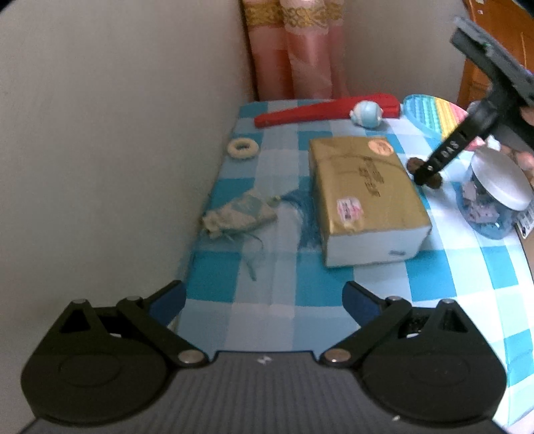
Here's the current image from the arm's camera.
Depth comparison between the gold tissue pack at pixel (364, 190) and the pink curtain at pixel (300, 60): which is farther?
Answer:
the pink curtain
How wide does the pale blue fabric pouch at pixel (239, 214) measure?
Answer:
39 millimetres
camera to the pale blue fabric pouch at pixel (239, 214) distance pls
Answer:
252 millimetres
